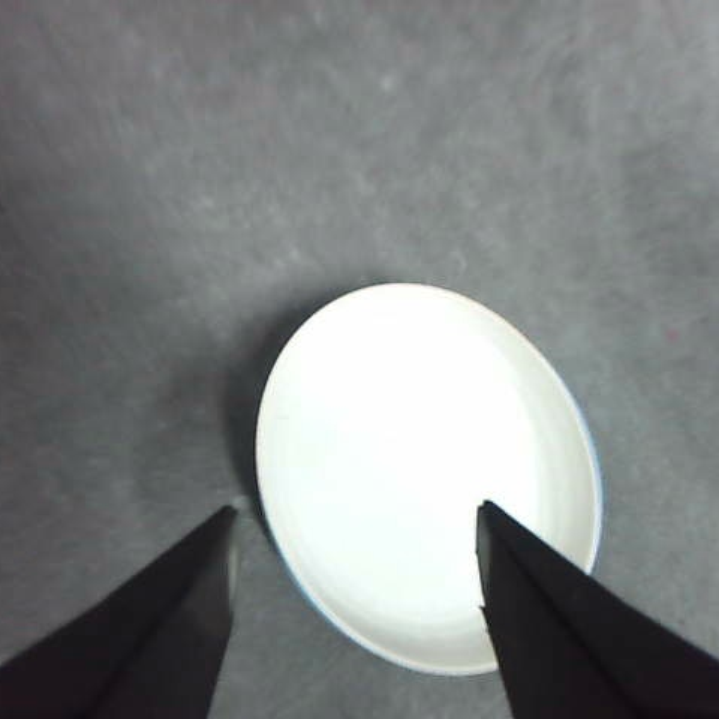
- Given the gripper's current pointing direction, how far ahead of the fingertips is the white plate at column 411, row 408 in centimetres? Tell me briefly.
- The white plate at column 411, row 408: 25.4 cm.
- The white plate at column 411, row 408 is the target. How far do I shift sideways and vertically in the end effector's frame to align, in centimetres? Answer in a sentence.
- It's 2.8 cm right and 9.3 cm down in the gripper's frame.
